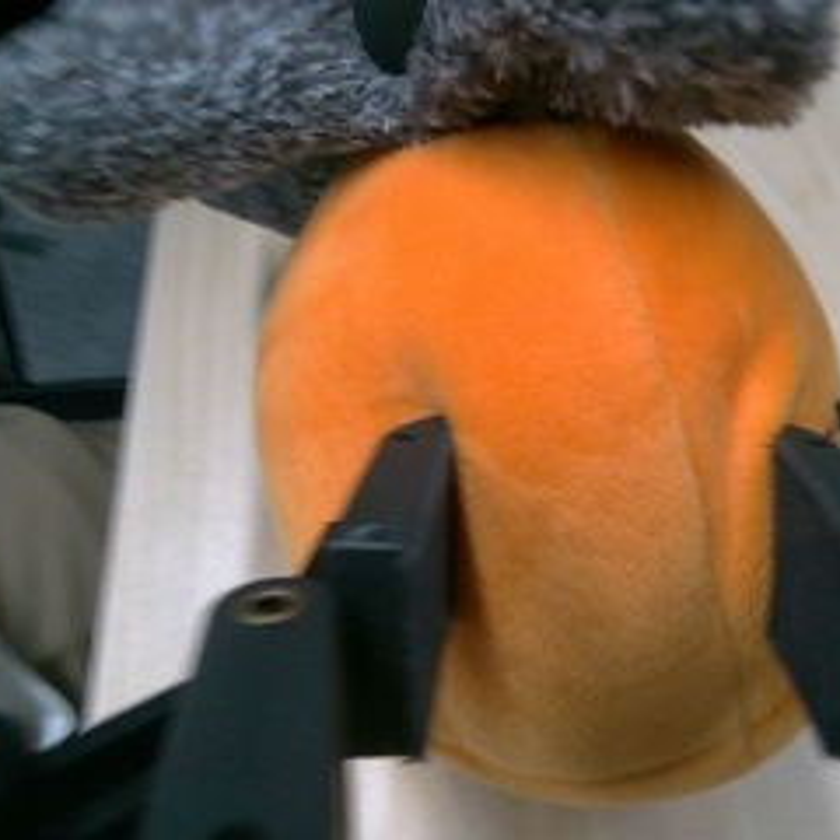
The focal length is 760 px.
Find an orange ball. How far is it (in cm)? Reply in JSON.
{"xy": [575, 351], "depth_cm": 8.6}
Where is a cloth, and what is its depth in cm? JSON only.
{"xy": [313, 68], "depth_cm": 11.6}
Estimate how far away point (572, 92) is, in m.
0.103
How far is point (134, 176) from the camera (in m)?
0.129
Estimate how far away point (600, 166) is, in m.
0.092
